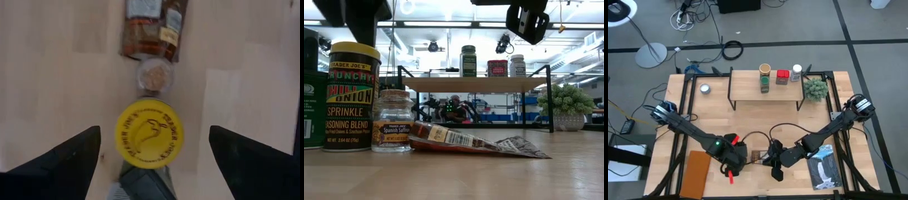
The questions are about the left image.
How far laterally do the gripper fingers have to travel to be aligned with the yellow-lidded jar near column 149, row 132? That's 0.003 m left.
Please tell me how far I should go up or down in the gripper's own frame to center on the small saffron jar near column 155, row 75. Should be 0.021 m up.
